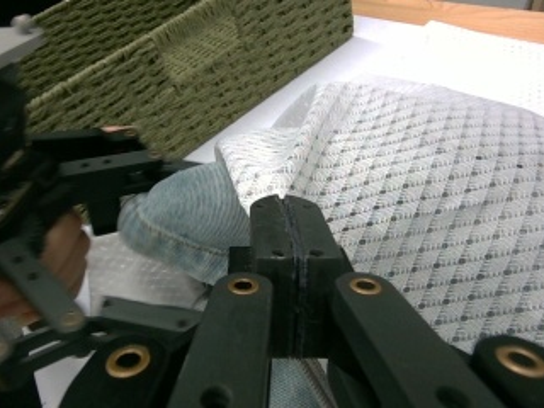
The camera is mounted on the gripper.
- Could you estimate how far the spot at (225, 19) is from the camera (meters)?
- ~0.339 m.
- I want to know how far the spot at (177, 46) is from the camera. Use meters.
- ~0.338 m.
- What distance separates the spot at (14, 209) from the camera (meters)?
- ~0.136 m.
- please estimate depth for the spot at (106, 351)
Use meters.
- ~0.056 m.
- Need depth of the spot at (62, 31) from the camera. Use meters.
- ~0.462 m.
- How much is the distance from the spot at (43, 113) to the spot at (62, 31) (meters)?
- ~0.261 m.
- I'd like the distance from the camera to the spot at (43, 113). Use meters.
- ~0.274 m.
